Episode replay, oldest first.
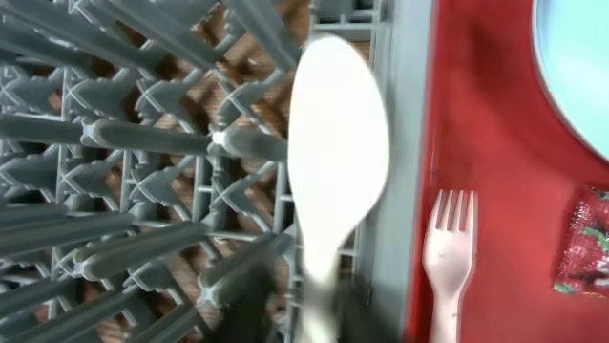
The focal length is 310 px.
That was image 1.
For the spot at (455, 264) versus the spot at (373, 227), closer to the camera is the spot at (373, 227).
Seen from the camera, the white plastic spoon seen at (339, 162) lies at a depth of 3.3 in.
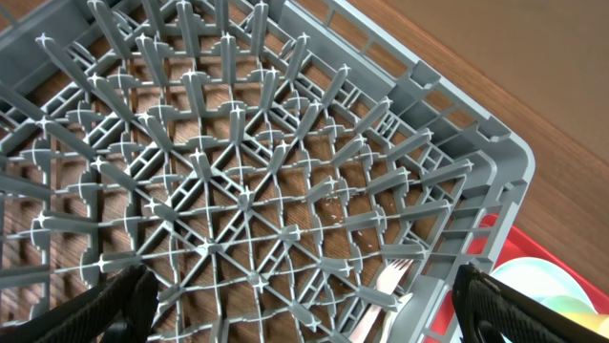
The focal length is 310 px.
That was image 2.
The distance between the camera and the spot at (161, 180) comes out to 12.5 in.
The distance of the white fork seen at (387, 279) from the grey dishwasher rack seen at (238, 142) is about 8.5 in.
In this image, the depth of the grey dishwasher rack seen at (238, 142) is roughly 13.2 in.
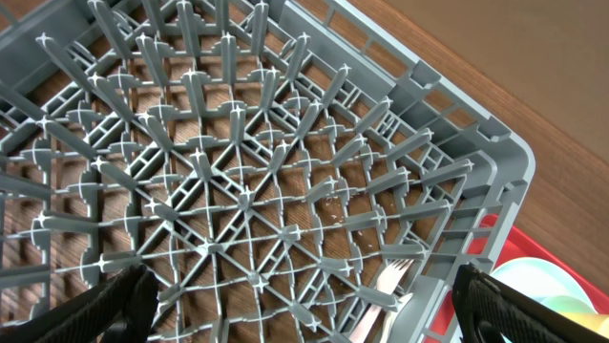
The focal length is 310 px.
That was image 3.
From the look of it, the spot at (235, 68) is 13.2 in from the camera.
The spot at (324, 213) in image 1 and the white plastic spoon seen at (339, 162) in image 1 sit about 0.6 in from each other.
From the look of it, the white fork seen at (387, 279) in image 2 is 12.9 in from the camera.
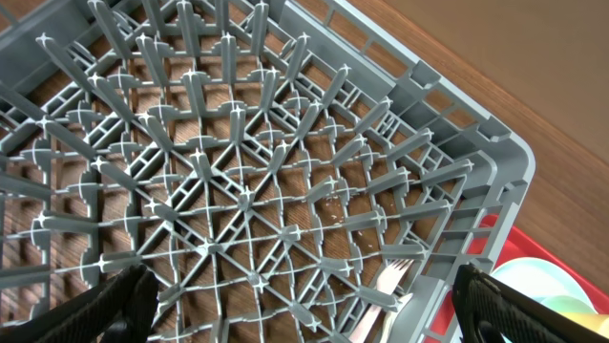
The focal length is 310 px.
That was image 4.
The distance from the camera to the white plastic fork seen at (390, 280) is 12.9 in.
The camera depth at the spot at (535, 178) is 17.5 in.
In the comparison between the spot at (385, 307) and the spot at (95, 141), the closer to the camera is the spot at (385, 307).
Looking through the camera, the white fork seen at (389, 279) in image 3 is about 12.9 in away.
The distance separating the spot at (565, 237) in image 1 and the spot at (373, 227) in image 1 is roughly 5.5 in.
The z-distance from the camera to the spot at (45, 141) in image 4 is 12.2 in.
